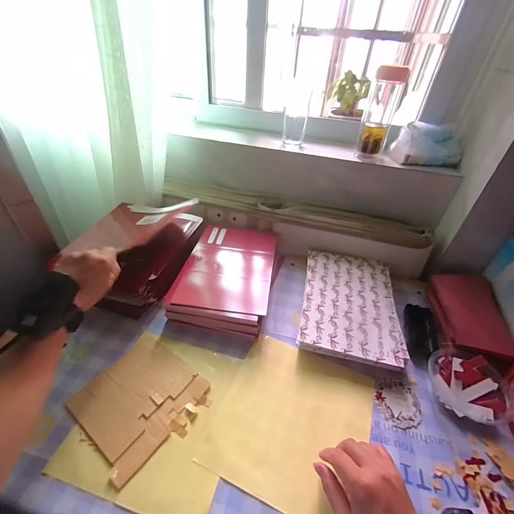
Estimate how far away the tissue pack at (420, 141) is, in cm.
62.8
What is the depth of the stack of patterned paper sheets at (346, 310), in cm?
56.8
